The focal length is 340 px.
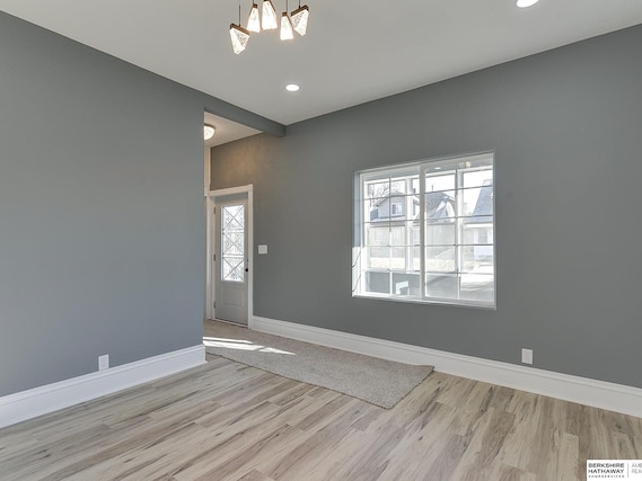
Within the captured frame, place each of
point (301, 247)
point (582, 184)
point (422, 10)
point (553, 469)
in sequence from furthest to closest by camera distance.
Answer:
point (301, 247)
point (582, 184)
point (422, 10)
point (553, 469)

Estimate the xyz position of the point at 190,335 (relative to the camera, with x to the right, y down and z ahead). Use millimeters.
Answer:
(-1363, 984, 3493)

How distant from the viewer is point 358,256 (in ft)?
13.6

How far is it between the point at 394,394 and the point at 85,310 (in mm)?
2651

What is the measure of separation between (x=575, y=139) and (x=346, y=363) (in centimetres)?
290

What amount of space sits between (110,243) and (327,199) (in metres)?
2.46

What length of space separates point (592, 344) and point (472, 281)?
3.27ft

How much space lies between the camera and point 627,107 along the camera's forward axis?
2.70 metres

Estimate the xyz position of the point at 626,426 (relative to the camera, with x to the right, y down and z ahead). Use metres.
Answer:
(2.13, 1.30, 2.48)

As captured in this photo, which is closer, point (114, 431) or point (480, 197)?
point (114, 431)

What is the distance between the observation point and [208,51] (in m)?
2.84

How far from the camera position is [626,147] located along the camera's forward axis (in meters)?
2.70

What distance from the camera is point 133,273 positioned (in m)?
3.03

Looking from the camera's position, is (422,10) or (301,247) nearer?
(422,10)

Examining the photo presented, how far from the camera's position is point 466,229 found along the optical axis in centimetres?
342

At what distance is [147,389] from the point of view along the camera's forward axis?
2.94m

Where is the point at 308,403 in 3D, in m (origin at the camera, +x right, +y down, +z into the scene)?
(-0.11, 1.32, 2.76)

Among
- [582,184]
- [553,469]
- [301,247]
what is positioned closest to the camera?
[553,469]

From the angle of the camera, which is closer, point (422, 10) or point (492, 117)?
point (422, 10)

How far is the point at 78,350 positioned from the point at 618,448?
3.84 m

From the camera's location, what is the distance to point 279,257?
15.7 feet

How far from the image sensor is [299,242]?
15.1 ft

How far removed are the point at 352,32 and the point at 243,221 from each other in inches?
130
